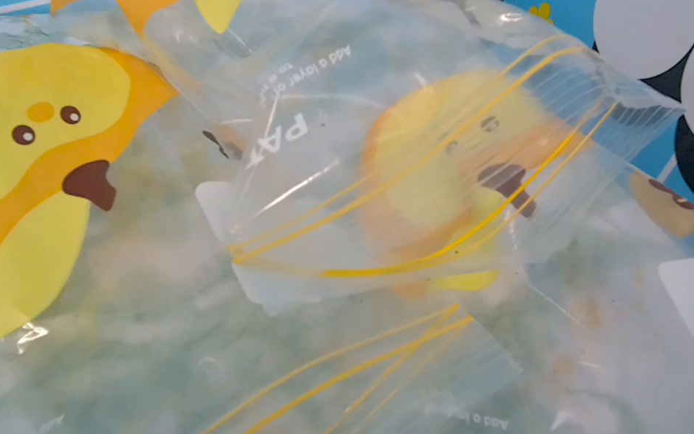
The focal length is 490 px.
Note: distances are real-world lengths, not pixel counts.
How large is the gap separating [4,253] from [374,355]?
0.460 feet

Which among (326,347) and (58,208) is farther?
(326,347)

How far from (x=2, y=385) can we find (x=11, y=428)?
17 mm

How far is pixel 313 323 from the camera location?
0.20m

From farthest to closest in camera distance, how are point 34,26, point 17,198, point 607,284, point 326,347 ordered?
point 34,26, point 607,284, point 326,347, point 17,198

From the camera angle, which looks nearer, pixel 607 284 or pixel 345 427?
pixel 345 427

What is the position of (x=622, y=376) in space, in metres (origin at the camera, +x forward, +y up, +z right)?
(0.213, -0.061, 0.111)

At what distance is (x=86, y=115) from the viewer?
185 mm

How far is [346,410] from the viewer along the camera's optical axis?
183 millimetres

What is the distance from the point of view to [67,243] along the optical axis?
0.17 metres

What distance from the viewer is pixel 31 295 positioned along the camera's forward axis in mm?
158

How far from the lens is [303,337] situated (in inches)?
7.85

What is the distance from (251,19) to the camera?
0.15 metres

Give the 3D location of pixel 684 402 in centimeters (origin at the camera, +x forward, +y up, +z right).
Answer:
(20.9, -6.9, 13.2)

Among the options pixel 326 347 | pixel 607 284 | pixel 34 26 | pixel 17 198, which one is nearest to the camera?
pixel 17 198

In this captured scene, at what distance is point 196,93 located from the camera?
0.15m

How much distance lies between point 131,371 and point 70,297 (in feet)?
0.14

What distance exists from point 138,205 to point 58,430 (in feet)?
0.33

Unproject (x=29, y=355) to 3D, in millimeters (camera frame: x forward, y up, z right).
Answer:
(174, -48, -118)

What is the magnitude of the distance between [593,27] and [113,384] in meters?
0.39

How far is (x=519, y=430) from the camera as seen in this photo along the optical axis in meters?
0.19

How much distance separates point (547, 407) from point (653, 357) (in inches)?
2.30
